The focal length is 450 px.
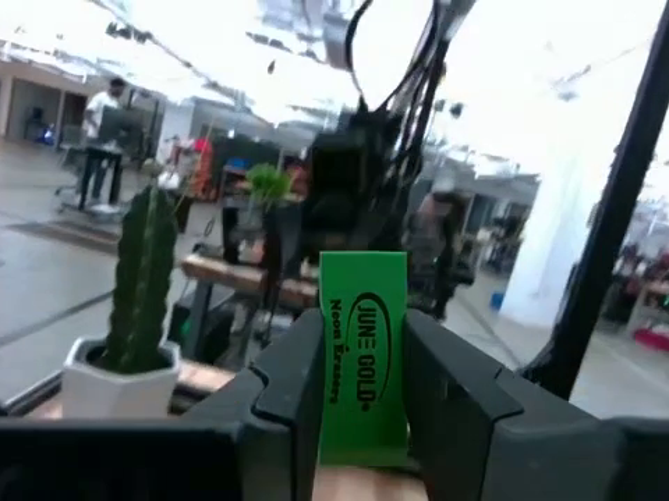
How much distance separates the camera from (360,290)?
100 millimetres

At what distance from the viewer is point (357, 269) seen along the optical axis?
3.97 inches

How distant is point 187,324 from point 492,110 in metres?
4.269

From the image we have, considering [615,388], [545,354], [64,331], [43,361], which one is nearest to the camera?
[545,354]

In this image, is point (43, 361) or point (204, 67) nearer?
point (43, 361)

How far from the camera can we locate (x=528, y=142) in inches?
196.78

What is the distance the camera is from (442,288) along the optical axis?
0.360 meters

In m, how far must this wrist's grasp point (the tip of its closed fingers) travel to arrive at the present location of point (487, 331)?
5.066

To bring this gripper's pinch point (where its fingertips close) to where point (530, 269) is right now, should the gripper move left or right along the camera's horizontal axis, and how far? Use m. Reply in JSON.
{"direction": "right", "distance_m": 2.163}

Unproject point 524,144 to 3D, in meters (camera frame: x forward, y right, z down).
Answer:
(5.005, 2.095, -1.175)

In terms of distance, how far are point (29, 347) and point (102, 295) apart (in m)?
1.045

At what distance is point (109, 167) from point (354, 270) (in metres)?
6.257

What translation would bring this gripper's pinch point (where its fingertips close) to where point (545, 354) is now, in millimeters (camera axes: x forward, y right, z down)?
(553, 301, 132)

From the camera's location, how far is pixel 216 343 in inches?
89.81

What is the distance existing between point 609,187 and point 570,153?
15.795 feet

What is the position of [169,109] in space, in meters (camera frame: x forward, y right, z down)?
(5.434, -2.006, -1.716)

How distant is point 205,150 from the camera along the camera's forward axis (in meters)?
5.478

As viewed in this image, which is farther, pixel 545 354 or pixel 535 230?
pixel 535 230

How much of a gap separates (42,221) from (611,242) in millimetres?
5764

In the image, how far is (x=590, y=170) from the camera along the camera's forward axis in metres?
4.780

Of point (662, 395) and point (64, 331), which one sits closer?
point (64, 331)

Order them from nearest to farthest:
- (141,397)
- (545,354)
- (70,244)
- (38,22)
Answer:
(141,397) < (545,354) < (70,244) < (38,22)

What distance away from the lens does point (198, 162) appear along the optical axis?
5504mm

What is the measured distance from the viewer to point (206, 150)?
5.476m

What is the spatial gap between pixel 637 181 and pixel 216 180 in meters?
5.294

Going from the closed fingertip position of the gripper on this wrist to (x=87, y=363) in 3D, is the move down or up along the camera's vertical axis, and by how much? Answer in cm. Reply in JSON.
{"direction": "down", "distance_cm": 12.0}

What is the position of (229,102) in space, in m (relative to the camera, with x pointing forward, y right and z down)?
(5.349, -1.254, -1.764)
